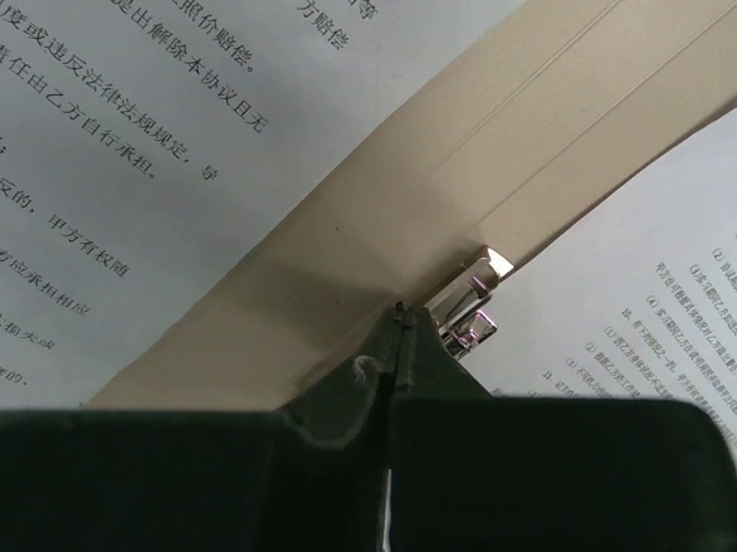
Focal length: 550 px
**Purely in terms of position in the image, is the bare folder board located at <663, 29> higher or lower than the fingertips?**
higher

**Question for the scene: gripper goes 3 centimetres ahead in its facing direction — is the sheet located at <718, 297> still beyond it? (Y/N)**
N

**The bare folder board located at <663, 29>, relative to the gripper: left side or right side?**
right

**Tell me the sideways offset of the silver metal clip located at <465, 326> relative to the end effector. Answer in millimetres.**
right by 18

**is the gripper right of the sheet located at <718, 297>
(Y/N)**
N

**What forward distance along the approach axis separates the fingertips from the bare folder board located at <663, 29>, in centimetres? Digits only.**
4.1

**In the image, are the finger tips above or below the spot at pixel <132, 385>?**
above

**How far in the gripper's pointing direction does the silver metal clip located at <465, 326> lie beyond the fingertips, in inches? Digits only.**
0.3

